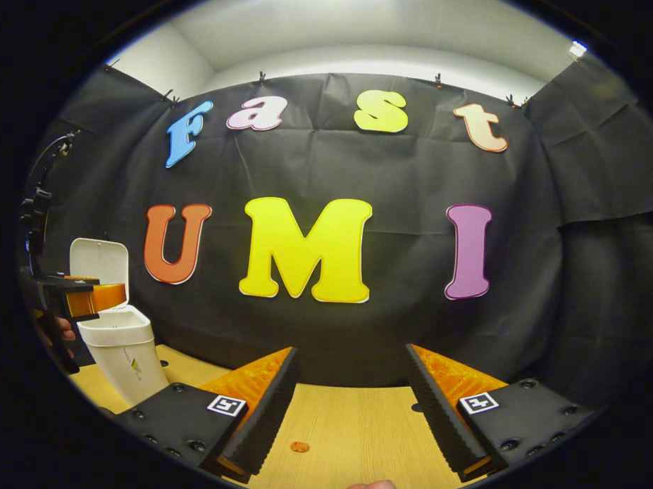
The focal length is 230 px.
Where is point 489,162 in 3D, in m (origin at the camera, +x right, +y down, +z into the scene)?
(0.562, -0.338, 0.590)

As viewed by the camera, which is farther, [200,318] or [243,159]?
[243,159]

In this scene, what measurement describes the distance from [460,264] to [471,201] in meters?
0.227

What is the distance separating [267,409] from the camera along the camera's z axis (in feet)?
0.240

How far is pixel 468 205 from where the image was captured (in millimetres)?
568

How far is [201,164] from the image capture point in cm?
69.5

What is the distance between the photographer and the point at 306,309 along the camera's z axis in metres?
0.579

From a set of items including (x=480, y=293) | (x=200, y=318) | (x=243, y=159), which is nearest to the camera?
(x=480, y=293)

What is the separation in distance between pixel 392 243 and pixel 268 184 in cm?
41.3

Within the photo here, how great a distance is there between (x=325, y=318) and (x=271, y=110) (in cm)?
85.6

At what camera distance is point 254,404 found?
7.4cm

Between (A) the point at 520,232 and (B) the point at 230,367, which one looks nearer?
(A) the point at 520,232

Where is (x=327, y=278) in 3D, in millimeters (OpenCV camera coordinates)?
(3, 101, 578)

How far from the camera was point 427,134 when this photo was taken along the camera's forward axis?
0.645m

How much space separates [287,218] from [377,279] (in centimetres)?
30.7

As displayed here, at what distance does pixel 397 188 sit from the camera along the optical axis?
60.6cm

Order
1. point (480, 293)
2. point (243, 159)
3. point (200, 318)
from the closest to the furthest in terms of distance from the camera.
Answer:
point (480, 293) < point (200, 318) < point (243, 159)

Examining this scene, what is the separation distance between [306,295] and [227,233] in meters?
0.314

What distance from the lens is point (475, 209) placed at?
0.562m

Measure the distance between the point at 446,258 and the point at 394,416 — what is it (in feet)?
1.745

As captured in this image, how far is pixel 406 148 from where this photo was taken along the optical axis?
636 millimetres

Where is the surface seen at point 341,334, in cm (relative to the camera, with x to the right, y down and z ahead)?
(3.5, 27.8, 56.9)

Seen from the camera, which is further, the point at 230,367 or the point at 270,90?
the point at 270,90
